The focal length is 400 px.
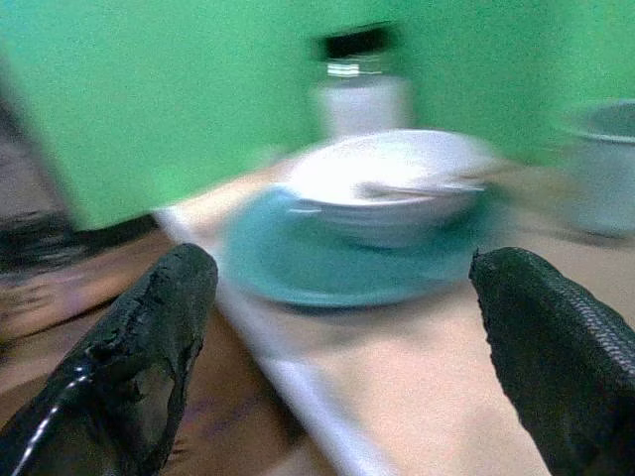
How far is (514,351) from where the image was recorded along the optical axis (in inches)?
3.23

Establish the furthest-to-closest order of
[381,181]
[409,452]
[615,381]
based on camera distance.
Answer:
[381,181] → [409,452] → [615,381]

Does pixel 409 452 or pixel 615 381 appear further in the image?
pixel 409 452

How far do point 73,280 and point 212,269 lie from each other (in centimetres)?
85.3

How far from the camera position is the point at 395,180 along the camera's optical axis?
33.8 cm

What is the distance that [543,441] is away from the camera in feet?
0.241

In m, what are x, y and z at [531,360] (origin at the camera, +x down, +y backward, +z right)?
(0.024, -0.076, 0.040)

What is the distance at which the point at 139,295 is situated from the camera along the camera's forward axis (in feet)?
0.230

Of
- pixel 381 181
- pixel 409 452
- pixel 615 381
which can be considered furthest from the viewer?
pixel 381 181

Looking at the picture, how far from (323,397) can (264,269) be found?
117 millimetres

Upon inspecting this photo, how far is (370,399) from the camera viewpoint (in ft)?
0.685

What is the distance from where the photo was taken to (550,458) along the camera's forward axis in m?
0.073

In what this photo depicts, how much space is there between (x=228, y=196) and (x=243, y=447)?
0.617m

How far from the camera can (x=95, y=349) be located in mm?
61

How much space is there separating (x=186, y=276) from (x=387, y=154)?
0.947 feet

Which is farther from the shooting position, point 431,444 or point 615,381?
point 431,444

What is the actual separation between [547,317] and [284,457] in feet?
3.171

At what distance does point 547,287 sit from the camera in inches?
2.93

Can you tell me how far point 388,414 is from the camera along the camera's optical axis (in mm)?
200

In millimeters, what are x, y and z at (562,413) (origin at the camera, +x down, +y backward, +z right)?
(31, -68, 41)

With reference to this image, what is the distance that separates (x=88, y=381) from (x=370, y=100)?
438 mm

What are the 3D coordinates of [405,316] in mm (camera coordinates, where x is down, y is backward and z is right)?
(51, -246, 53)

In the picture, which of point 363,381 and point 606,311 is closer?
point 606,311
